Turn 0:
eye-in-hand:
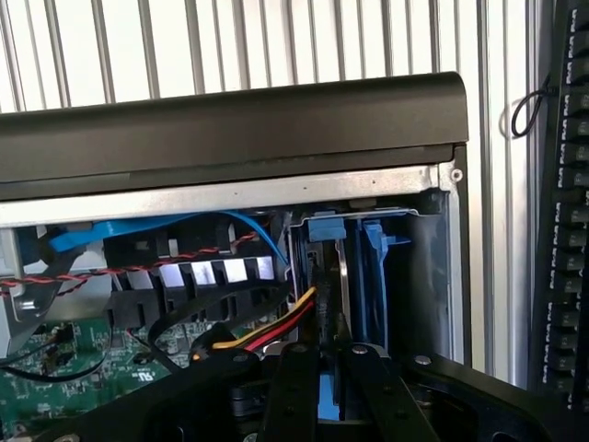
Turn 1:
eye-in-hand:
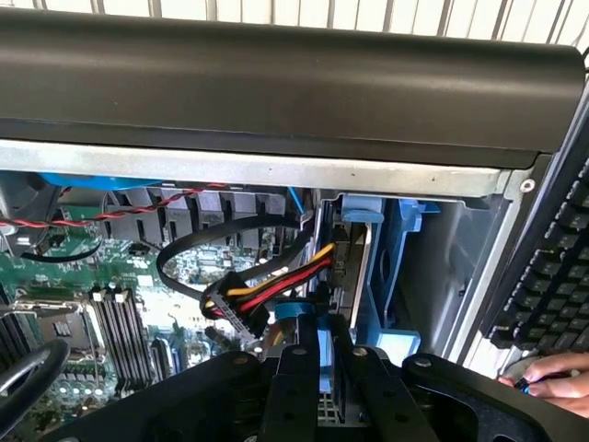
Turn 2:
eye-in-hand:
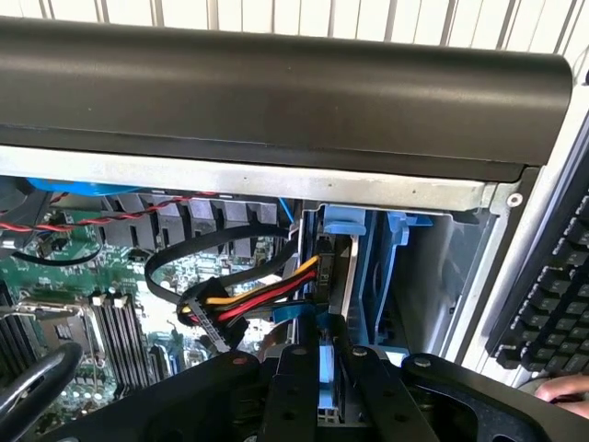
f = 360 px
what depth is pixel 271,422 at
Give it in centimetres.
7.4 cm.
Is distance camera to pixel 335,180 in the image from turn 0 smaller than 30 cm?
Yes.
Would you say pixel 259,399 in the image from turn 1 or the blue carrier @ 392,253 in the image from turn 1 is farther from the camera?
The blue carrier @ 392,253 in the image from turn 1.
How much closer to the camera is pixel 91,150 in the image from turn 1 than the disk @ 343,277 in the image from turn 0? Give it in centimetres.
5.4 cm.
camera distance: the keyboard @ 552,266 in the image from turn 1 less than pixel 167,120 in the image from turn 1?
No.
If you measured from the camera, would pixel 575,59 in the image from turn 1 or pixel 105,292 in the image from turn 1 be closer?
Pixel 575,59 in the image from turn 1.
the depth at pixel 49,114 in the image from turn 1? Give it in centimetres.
11.5 cm.
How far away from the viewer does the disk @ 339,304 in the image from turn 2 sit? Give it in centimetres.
17.1 cm.
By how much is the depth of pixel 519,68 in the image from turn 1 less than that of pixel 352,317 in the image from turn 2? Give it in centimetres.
9.3 cm.
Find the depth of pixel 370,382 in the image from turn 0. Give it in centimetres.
8.8 cm.
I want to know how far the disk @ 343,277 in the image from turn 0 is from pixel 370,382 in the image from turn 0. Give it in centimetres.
9.0 cm.
